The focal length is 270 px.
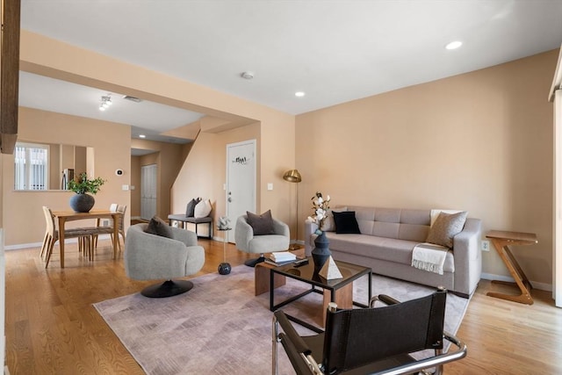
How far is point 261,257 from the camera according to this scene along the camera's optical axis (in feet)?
12.1

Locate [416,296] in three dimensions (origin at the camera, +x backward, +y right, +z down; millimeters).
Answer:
(-2840, 1437, 1154)

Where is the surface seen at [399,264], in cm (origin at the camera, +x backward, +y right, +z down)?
(-319, 141, 92)

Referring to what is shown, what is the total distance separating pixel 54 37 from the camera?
2633mm

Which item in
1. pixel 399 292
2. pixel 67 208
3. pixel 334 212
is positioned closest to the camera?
pixel 399 292

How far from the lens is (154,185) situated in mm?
8859

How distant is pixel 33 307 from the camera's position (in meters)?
2.54

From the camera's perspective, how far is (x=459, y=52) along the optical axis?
116 inches

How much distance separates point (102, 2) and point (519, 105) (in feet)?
14.3

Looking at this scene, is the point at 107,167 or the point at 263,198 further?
the point at 107,167

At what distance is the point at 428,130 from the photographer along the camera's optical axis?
378cm

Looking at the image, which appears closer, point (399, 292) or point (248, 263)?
point (399, 292)

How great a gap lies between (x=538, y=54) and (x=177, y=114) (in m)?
5.60

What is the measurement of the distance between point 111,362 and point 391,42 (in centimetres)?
361

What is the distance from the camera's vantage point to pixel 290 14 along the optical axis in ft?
7.57

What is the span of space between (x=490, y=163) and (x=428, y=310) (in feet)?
10.3

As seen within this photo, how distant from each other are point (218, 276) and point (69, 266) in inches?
87.7

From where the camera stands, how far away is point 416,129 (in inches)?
153

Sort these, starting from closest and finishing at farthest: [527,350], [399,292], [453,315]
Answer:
[527,350], [453,315], [399,292]

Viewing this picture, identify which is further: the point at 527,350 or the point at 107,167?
the point at 107,167

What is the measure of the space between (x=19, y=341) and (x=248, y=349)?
1715 mm

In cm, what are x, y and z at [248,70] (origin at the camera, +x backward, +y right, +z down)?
(-337, -40, -147)

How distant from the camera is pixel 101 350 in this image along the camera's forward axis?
1.90 m
